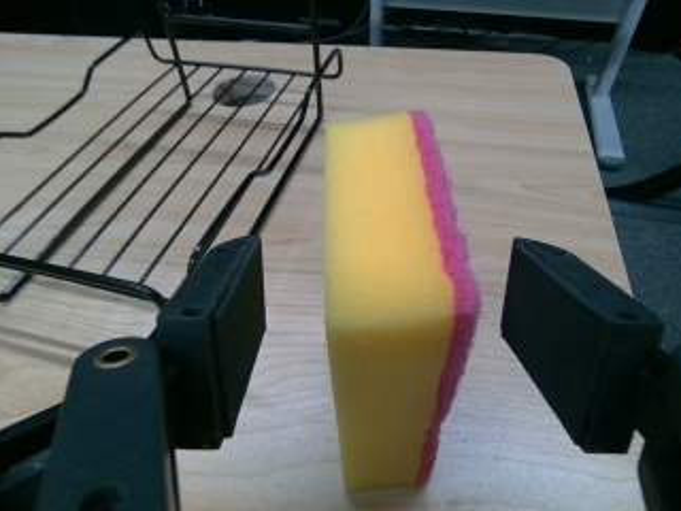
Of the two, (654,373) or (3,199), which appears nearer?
(654,373)

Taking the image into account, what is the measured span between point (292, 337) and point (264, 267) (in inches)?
1.80

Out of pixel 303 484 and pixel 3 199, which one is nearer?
pixel 303 484

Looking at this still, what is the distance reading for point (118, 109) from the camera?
0.357 m

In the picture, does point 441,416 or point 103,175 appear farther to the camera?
point 103,175

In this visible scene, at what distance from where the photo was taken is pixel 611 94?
154.4cm

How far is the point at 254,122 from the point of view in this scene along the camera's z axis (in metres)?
0.333

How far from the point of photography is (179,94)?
1.199 feet

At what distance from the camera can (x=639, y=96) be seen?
1.529 metres

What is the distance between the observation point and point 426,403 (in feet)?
0.355

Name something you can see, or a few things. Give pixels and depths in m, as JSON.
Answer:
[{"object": "sponge", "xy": [396, 297], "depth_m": 0.086}]

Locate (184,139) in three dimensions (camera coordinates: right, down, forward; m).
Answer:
(-0.109, -0.081, 0.323)

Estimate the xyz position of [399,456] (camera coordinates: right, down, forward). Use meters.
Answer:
(0.017, 0.060, 0.137)

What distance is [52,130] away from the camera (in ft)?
1.119

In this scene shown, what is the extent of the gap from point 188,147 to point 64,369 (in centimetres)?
16.7

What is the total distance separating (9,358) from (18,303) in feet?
0.108

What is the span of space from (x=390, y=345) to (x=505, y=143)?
0.250m

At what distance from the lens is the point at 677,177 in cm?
108.3
